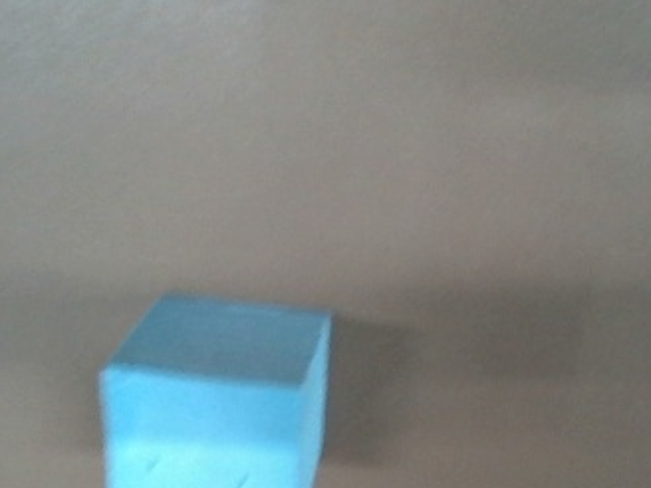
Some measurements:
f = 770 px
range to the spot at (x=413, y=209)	26 cm
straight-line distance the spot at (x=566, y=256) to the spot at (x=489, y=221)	3 cm
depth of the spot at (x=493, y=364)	27 cm
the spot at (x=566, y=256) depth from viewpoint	26 cm
